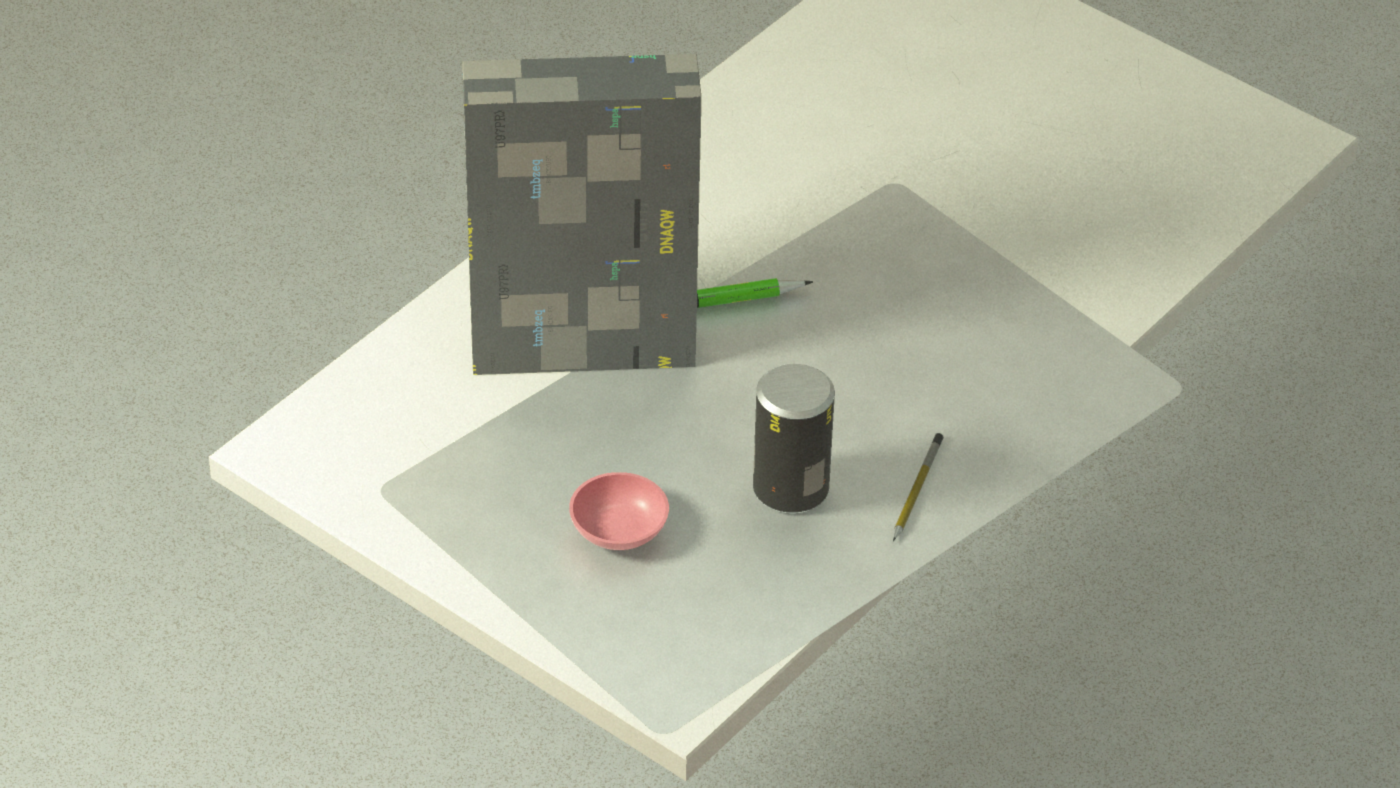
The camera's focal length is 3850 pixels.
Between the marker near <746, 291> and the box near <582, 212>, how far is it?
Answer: 0.25 metres
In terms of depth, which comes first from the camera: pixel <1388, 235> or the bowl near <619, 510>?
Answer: the bowl near <619, 510>
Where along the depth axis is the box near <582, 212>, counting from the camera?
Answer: 3.29 metres
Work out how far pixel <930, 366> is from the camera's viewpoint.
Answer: 3.44 metres
